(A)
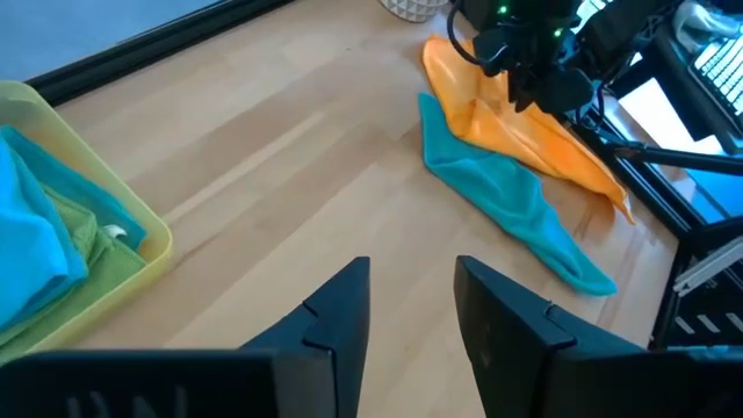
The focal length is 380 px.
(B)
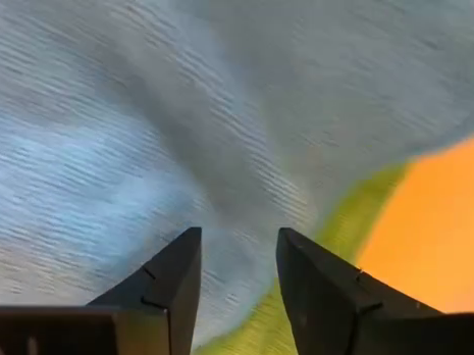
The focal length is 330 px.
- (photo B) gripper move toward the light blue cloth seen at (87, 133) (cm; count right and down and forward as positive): -4.8, -3.7, +0.2
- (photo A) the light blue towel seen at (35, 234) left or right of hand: left
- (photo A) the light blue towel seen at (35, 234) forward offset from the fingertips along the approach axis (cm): 16.1
